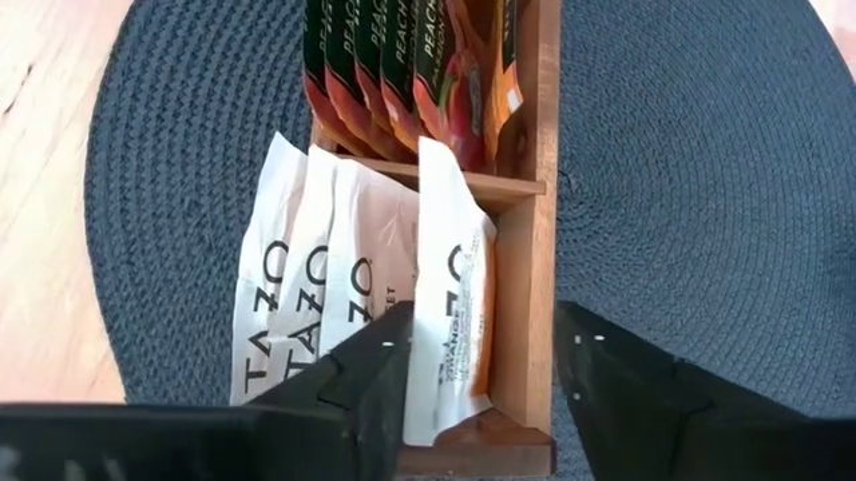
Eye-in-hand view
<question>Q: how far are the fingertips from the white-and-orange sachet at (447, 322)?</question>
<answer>About 0.012 m.</answer>
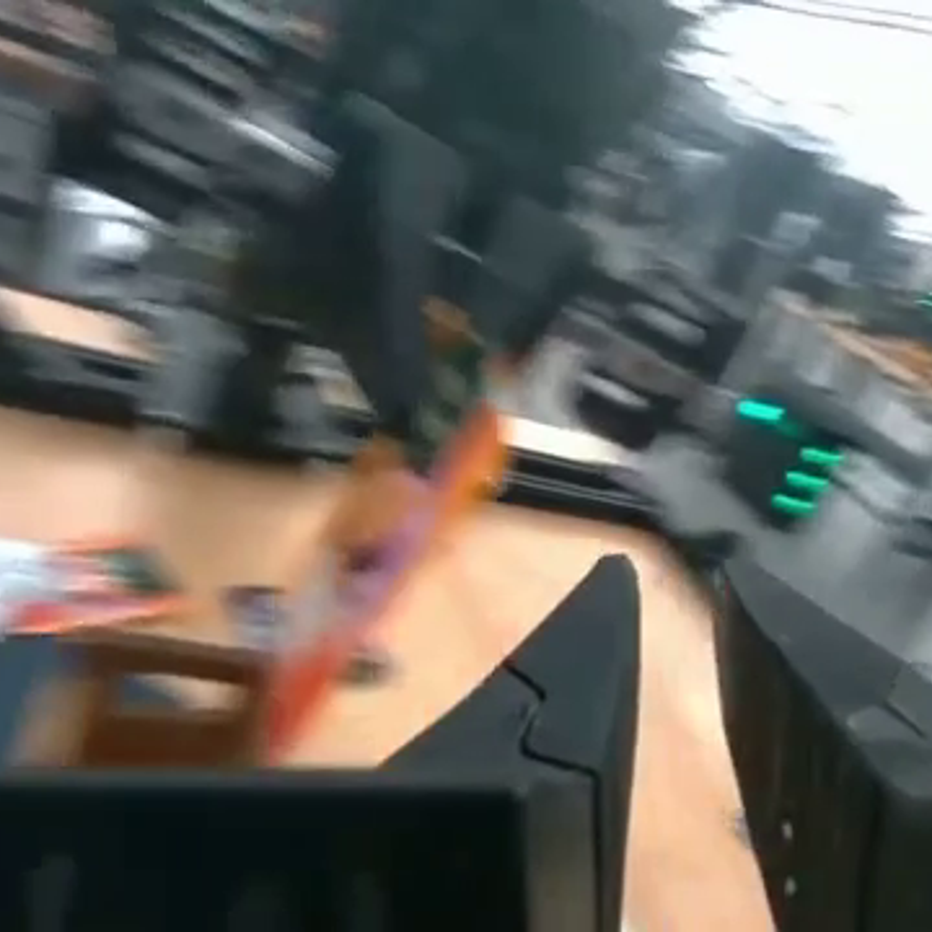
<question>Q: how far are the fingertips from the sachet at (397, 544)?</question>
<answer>About 0.055 m.</answer>
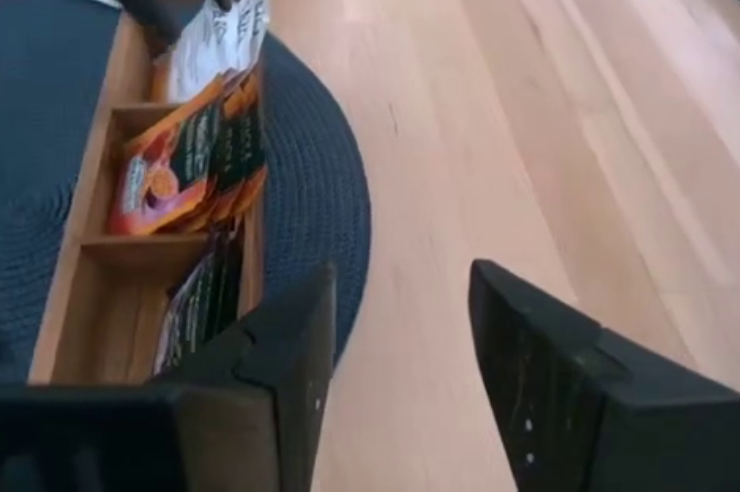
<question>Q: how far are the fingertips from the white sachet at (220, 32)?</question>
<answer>About 0.213 m.</answer>
